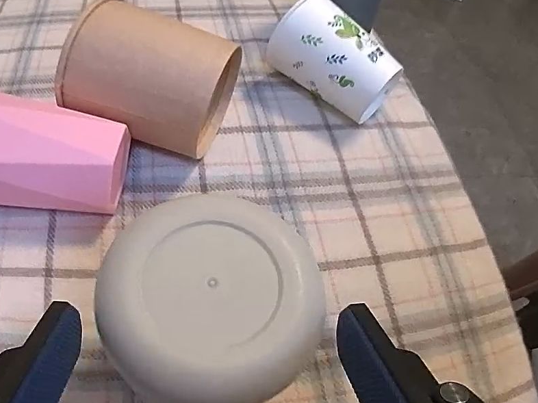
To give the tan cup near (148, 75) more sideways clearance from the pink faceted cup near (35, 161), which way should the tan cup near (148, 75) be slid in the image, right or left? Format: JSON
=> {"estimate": "right"}
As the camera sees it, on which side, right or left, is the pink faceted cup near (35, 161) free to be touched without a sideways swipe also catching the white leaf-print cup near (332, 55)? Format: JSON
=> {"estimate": "left"}
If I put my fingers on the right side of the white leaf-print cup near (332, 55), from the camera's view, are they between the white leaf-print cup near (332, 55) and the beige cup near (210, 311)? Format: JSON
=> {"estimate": "no"}
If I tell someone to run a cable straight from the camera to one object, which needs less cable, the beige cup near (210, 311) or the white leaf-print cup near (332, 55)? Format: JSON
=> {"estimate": "the beige cup"}
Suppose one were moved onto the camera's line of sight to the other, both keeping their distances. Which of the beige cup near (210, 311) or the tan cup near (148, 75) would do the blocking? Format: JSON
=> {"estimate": "the beige cup"}
